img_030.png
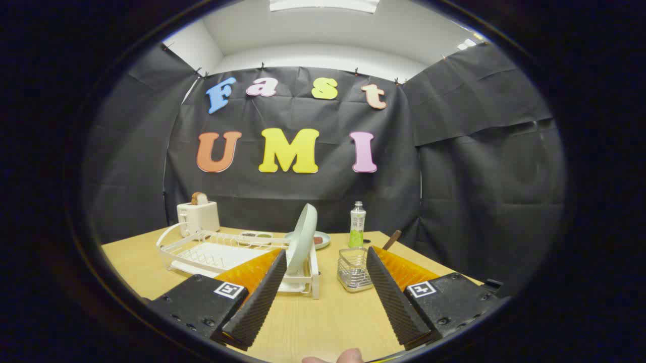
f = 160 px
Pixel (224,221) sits 0.807 m from the camera.
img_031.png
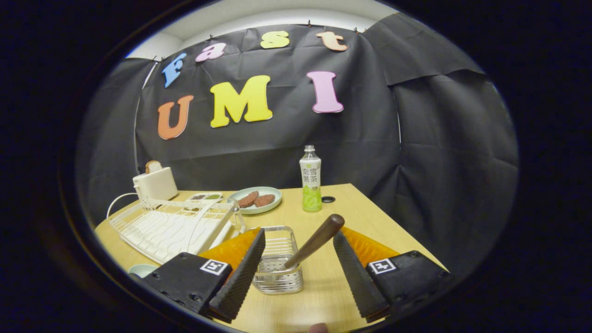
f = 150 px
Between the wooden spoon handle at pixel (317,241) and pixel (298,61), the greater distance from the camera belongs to pixel (298,61).
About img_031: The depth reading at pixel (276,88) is 0.655 m.
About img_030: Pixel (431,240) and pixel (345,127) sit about 1.020 m from each other.
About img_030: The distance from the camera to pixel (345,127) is 0.990 m.
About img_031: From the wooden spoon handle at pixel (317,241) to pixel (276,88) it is 0.789 m.
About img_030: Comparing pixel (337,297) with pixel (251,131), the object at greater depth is pixel (251,131).
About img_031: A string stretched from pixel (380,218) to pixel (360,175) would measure 0.441 m.
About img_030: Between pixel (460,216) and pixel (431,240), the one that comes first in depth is pixel (460,216).
